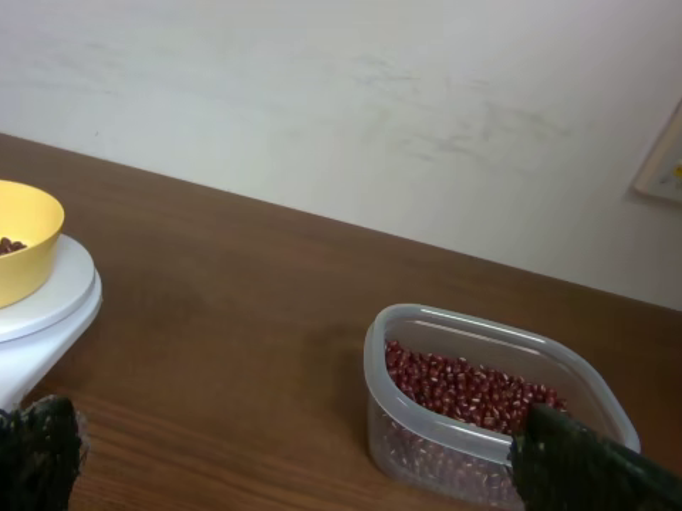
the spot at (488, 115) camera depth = 0.565 m
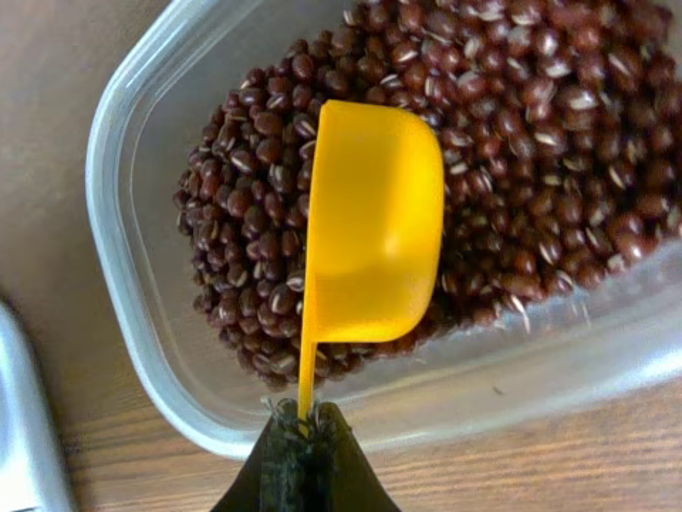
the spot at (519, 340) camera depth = 0.153 m
